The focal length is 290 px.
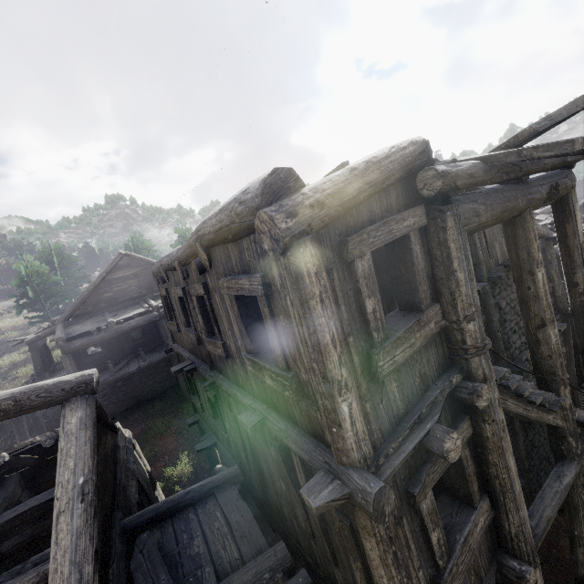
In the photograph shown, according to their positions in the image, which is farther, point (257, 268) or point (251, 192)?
point (257, 268)

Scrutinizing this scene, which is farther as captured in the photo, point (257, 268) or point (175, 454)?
point (175, 454)

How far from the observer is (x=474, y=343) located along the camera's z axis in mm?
3742

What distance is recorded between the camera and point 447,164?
330 cm

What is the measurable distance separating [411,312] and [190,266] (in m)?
4.22

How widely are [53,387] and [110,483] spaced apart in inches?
106

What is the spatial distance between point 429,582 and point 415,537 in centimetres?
58

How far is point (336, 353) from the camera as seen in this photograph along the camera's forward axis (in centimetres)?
273

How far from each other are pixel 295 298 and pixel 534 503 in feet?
18.6

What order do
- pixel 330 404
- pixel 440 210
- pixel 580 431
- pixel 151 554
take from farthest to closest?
pixel 580 431 → pixel 151 554 → pixel 440 210 → pixel 330 404

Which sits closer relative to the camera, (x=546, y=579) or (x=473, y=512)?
(x=473, y=512)

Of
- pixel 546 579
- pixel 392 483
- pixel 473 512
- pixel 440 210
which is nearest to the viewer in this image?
pixel 392 483

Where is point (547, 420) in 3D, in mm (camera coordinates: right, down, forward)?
(4290, 2149, 4895)

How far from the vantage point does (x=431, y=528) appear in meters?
3.34

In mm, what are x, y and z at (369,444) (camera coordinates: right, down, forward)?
(771, 1527, 2918)

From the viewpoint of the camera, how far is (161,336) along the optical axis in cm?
1817

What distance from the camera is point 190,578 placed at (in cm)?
418

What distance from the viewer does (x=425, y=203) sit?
3.67 metres

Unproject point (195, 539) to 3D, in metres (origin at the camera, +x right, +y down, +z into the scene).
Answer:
(-1.64, 4.23, 4.99)

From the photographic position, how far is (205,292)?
5.07 metres

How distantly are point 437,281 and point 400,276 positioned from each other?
20.5 inches

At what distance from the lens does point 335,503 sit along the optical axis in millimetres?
2750

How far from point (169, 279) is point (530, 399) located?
8335mm
